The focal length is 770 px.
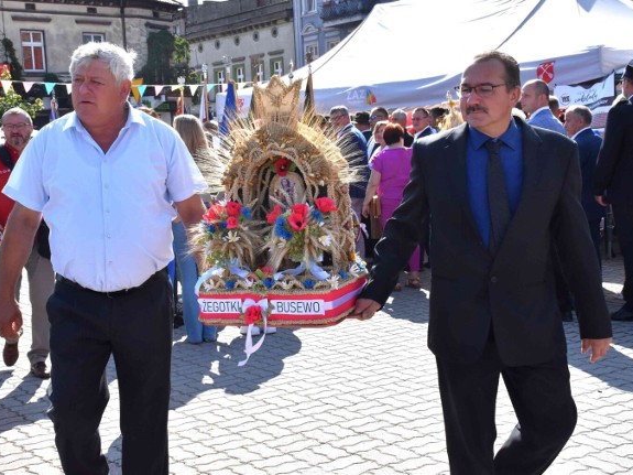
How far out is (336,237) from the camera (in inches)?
154

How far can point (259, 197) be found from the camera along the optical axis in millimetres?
4133

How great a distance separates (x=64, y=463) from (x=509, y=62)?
262cm

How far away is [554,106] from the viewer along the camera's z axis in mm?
8591

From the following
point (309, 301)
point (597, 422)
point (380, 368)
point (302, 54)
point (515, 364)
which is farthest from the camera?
point (302, 54)

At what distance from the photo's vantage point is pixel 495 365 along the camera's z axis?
3.12 meters

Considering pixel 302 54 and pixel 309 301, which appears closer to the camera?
pixel 309 301

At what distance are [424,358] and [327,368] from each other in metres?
0.84

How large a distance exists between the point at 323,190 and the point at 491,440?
1522 mm

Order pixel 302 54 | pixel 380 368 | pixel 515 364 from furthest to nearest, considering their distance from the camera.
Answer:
pixel 302 54
pixel 380 368
pixel 515 364

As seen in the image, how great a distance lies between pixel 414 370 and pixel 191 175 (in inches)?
124

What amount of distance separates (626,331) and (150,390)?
5044 mm

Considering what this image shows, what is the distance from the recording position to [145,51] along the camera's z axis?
42033 millimetres

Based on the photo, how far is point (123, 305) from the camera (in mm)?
3455

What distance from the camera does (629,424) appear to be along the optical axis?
15.6ft

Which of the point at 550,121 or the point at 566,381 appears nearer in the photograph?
the point at 566,381

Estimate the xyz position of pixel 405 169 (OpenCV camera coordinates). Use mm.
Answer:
(1062, -813, 9187)

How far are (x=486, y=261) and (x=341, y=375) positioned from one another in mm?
3286

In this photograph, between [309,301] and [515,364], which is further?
[309,301]

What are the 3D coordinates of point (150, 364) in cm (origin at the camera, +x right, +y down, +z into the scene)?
(-76, 58, 352)

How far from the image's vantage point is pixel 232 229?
388 cm

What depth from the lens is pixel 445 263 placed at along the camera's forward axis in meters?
3.15

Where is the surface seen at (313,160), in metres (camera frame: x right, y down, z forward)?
(-0.02, -0.39, 3.92)
